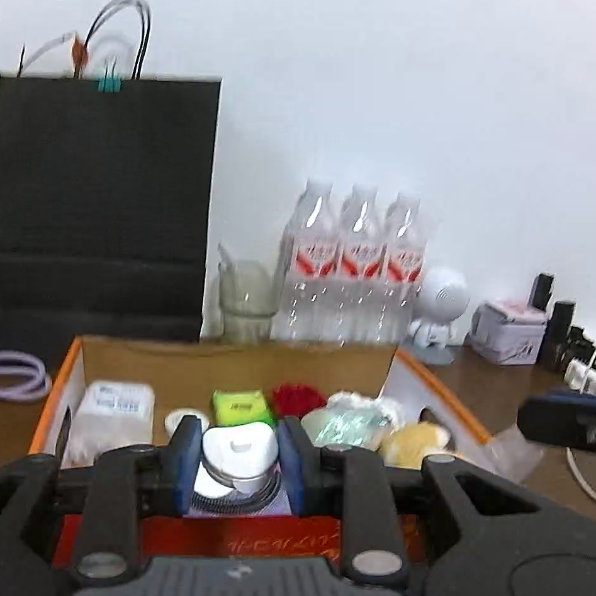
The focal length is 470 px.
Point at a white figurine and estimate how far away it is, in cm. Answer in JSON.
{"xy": [439, 306], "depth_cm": 61.2}
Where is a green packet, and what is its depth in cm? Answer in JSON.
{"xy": [239, 407], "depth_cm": 43.6}
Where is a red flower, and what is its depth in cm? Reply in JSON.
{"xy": [298, 398], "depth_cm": 44.1}
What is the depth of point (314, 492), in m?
0.094
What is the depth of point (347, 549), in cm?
6.4
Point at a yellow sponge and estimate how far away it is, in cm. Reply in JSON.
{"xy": [417, 445], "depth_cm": 34.4}
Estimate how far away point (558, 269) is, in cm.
69.2
